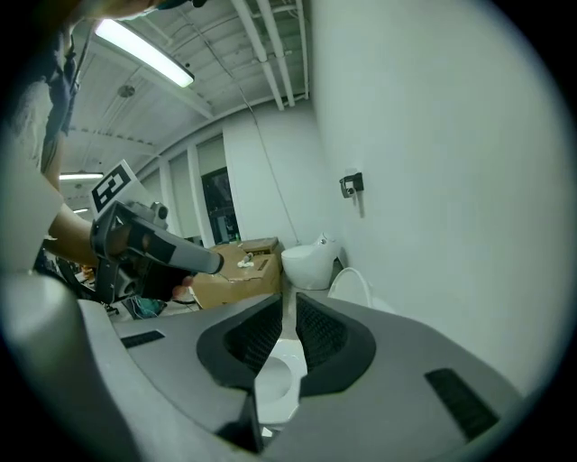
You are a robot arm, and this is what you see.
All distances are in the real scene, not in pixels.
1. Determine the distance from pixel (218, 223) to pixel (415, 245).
about 302.7cm
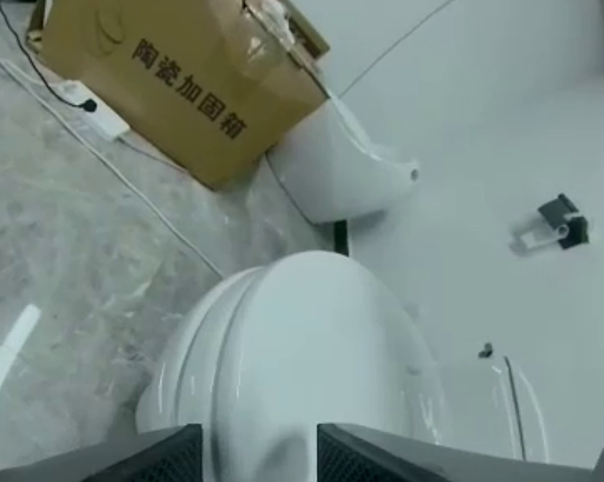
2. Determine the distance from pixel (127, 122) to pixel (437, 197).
about 141.8cm
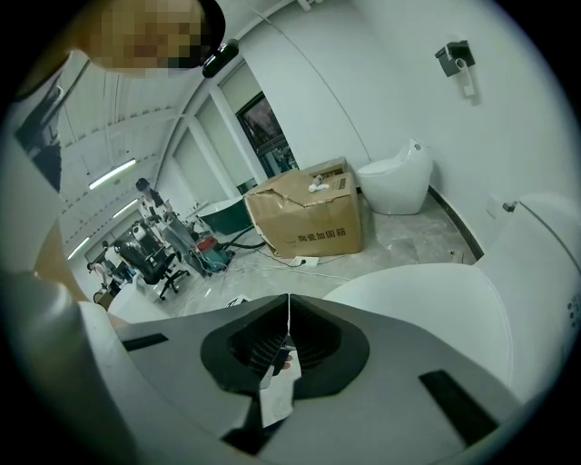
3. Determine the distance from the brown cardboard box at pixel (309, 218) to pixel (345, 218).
about 23.5cm
